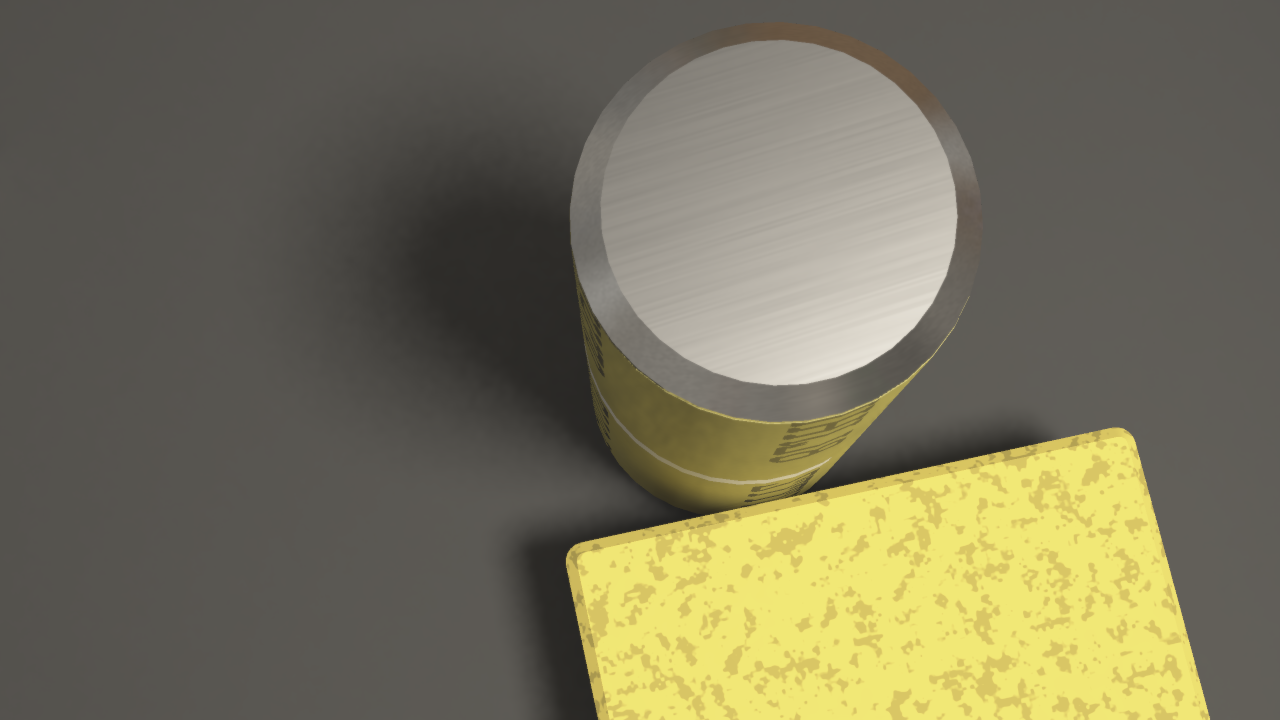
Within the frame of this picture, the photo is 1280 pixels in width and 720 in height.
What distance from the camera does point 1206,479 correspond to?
1.147 feet

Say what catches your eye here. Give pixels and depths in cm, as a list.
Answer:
- can [765,257]: 22.0 cm

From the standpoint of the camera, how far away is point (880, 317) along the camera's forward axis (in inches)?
8.59

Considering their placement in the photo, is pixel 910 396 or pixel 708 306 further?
pixel 910 396

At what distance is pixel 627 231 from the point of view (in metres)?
0.220

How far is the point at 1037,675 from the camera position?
0.307 metres

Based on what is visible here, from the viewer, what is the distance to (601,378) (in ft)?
0.876

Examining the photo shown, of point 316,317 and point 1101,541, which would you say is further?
point 316,317

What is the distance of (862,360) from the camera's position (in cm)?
21.7

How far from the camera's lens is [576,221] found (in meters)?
0.224

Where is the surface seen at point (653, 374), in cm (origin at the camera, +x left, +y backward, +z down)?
(-0.2, -22.0, 0.2)

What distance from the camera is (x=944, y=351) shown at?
1.162 feet

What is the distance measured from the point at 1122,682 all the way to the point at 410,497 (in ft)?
0.458

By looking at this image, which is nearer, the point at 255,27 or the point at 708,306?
the point at 708,306

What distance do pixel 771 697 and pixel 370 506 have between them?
9.2 cm

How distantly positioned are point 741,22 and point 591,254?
15.8 cm

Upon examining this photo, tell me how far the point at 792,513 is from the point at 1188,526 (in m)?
0.089

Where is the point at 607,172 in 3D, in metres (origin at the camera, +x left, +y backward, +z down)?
(0.004, -0.222, -0.024)
